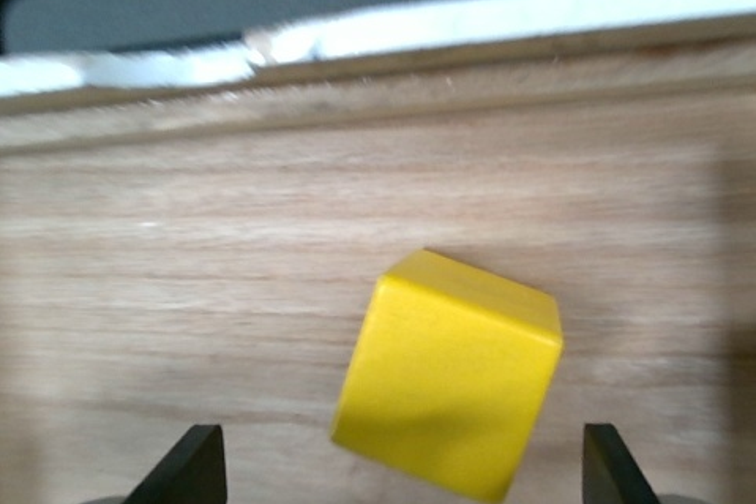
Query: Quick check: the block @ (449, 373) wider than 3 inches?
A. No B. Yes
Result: A.
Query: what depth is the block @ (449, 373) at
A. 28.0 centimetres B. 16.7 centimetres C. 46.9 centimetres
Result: B.
